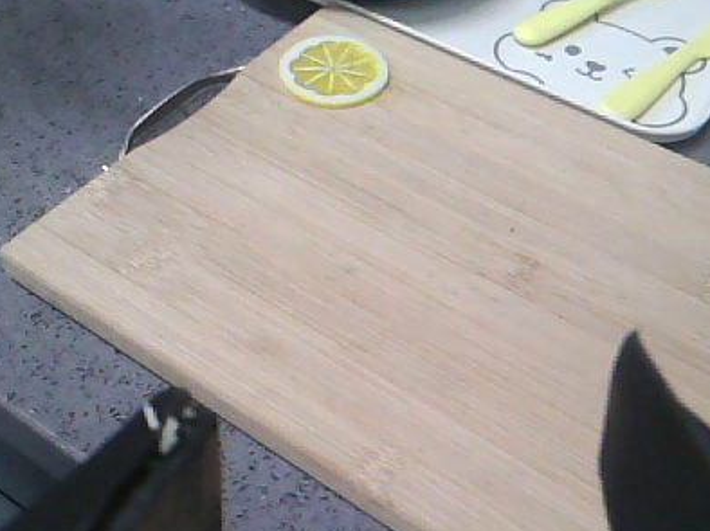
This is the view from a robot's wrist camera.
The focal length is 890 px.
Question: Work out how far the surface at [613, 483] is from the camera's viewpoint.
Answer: 110 mm

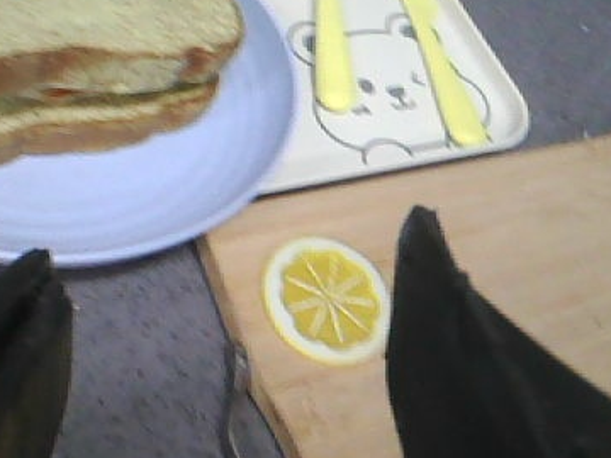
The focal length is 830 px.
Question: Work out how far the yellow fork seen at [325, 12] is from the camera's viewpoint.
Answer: 466 mm

